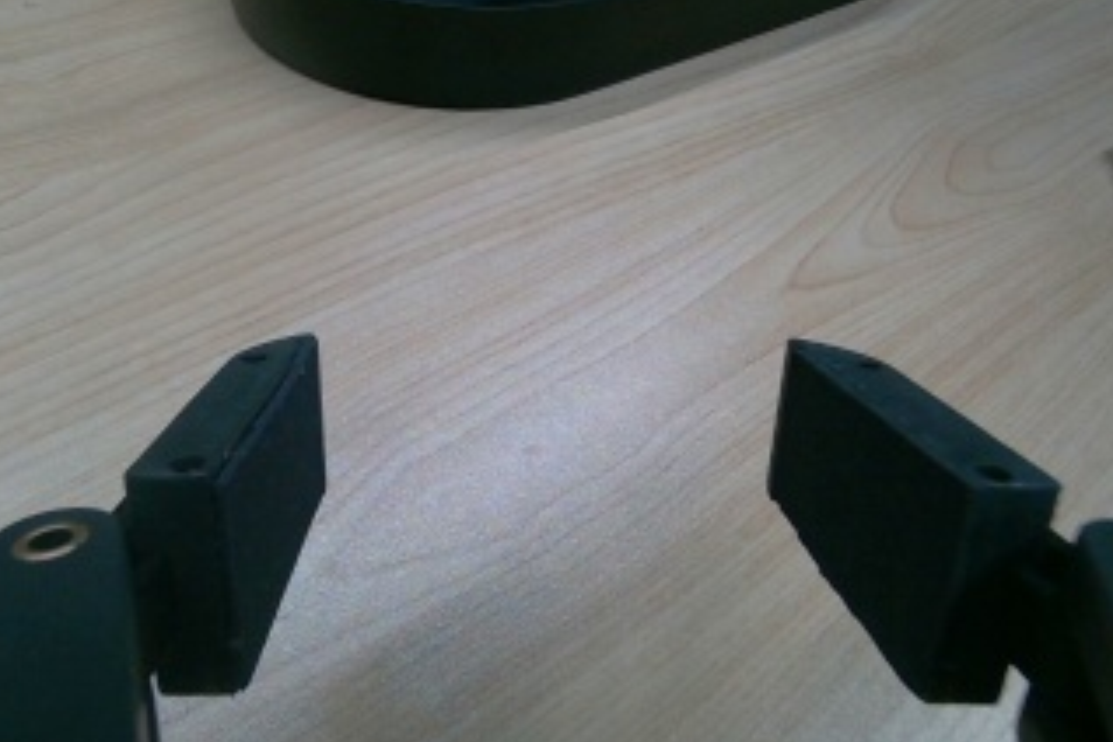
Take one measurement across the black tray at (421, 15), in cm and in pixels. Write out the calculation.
Actual size ≈ 19.6 cm
Edge pixels: (239, 17), (799, 17)
Apparent size = 799 - 239 = 560 px
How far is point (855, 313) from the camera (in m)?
0.18
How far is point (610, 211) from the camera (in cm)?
19.9
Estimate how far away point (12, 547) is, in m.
0.07
